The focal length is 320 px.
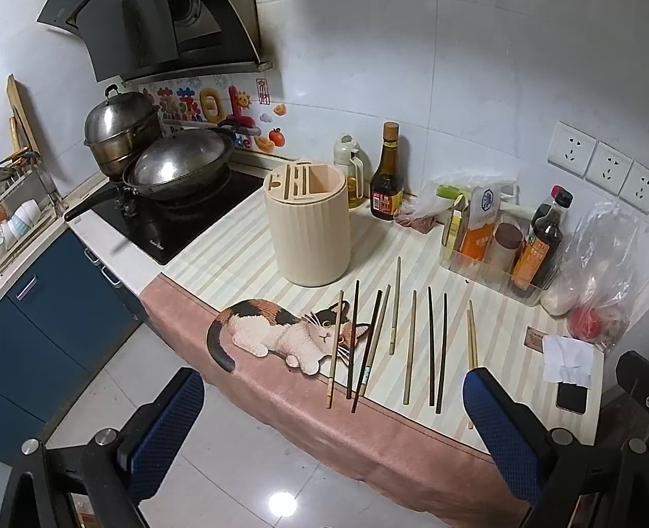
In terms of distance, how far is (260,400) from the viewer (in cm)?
50.7

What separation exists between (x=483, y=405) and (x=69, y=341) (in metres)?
1.636

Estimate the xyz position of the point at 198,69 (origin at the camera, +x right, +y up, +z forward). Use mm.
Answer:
(-357, 554, 716)

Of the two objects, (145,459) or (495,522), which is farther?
(495,522)

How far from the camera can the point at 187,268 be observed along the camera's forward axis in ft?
2.252

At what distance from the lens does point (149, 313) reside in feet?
2.129

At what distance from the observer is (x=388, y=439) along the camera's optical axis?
0.412 m

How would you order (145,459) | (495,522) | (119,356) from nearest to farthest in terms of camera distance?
(145,459)
(495,522)
(119,356)

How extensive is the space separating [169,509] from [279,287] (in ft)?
3.652

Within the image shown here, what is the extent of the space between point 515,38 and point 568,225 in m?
0.407

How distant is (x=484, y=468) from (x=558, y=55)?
2.309ft

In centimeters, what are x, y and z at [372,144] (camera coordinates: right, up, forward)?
(11.5, 29.2, 72.5)

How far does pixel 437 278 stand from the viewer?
62.6 centimetres

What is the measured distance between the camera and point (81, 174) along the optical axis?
101.4 cm

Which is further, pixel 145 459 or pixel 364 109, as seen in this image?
pixel 364 109

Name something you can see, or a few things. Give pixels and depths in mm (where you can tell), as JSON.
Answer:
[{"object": "wok", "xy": [181, 167], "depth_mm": 731}, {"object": "cream utensil holder", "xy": [307, 226], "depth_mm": 515}, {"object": "dark sauce bottle", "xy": [386, 175], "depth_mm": 689}, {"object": "oil dispenser", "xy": [353, 170]}, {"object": "plastic bag", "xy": [590, 273], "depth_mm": 435}]

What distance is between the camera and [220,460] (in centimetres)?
103.6

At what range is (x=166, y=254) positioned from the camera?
722 mm
